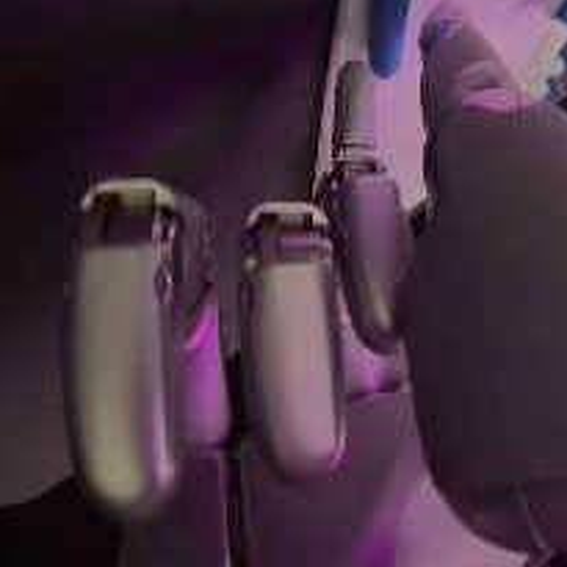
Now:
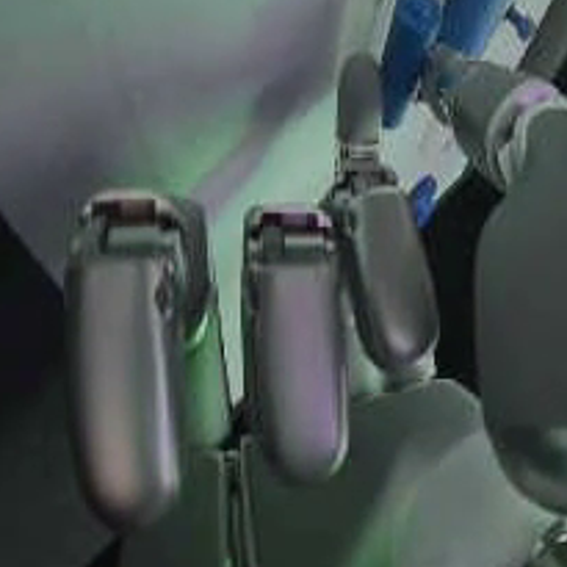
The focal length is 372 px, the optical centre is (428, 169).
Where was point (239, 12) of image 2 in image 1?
out of view
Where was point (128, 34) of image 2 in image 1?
out of view
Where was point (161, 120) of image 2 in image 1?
out of view
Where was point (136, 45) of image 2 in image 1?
out of view
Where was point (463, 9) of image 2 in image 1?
out of view
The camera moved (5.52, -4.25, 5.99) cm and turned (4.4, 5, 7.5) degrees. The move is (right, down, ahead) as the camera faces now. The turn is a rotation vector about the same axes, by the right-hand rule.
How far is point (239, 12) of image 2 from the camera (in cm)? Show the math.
In image 1: out of view, so can't triangulate
Estimated depth ≈ 8.5 cm
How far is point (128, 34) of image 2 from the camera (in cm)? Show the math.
In image 1: out of view, so can't triangulate
Estimated depth ≈ 6.2 cm
